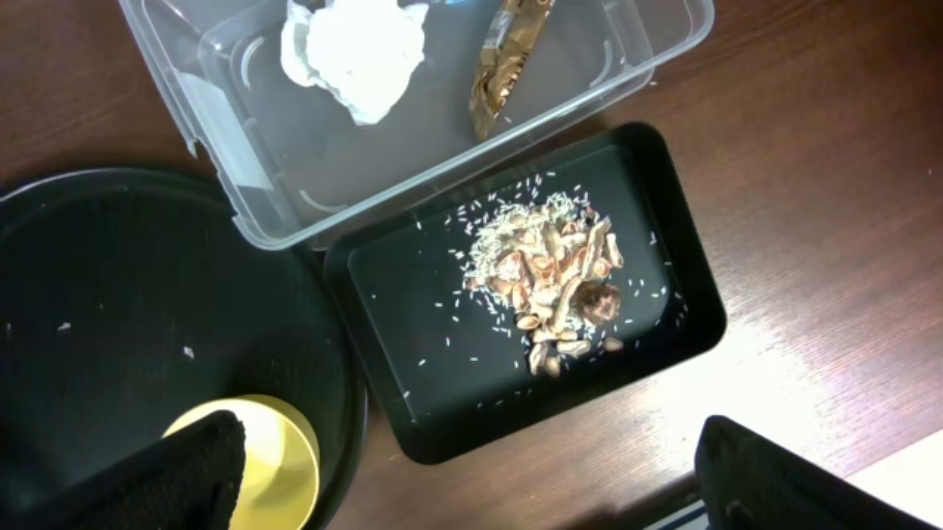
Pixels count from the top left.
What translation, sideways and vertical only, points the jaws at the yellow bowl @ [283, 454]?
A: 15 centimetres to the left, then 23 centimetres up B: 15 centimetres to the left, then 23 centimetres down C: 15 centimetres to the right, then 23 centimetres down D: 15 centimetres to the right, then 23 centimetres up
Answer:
B
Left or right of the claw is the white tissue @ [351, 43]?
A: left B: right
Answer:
A
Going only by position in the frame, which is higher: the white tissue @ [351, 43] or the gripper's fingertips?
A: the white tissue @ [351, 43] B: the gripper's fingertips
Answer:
A
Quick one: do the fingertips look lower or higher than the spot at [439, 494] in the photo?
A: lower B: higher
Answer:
B
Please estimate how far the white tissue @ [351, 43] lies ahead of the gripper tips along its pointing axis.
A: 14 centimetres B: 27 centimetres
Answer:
B
